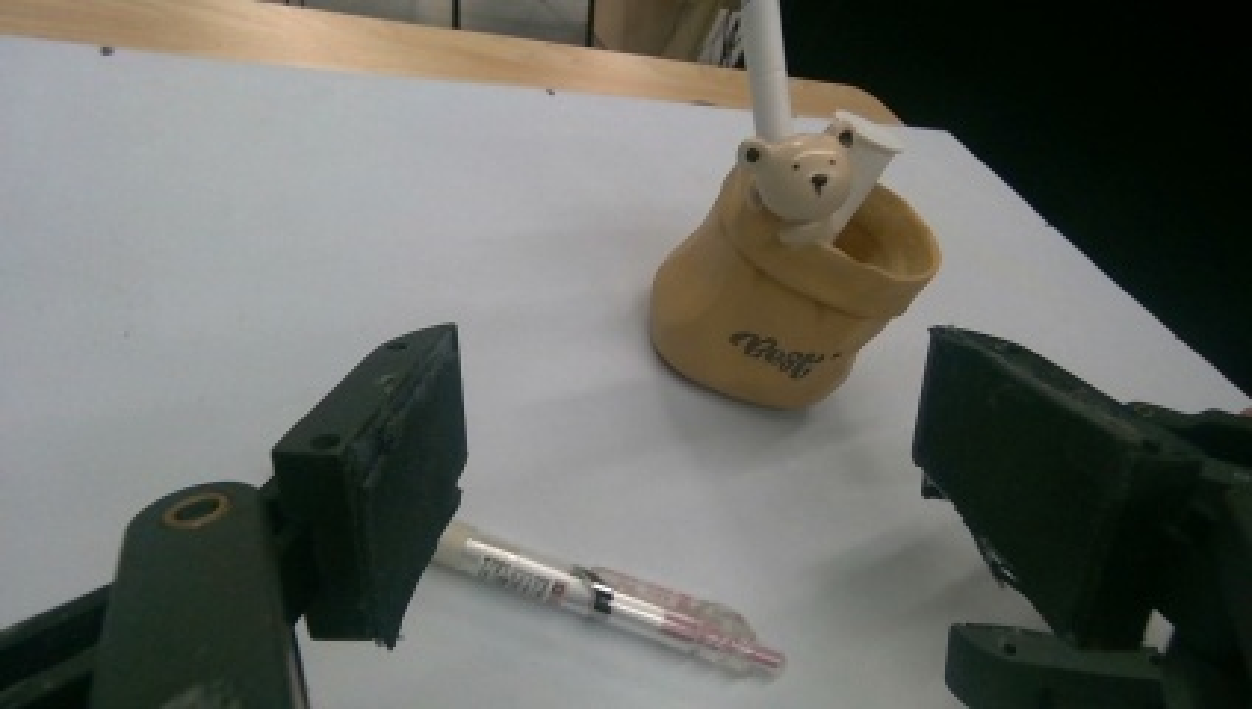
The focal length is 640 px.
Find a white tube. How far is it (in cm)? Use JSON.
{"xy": [775, 96], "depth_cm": 21.1}
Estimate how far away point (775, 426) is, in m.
0.253
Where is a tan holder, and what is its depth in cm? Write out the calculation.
Location: (772, 308)
Edges: (702, 220), (866, 341)
Size in the image = sqrt((866 - 702)^2 + (341 - 220)^2) = 204 px
Real size ≈ 7.3 cm
Distance = focal length * real size / size in the image = 640 * 7.3 / 204 = 22.9 cm
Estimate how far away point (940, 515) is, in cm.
25.4
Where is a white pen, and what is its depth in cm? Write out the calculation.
Location: (645, 610)
Edges: (606, 619), (622, 574)
Size in the image = sqrt((622 - 606)^2 + (619 - 574)^2) = 48 px
Real size ≈ 1.2 cm
Distance = focal length * real size / size in the image = 640 * 1.2 / 48 = 16.0 cm
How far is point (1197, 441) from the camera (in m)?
0.186
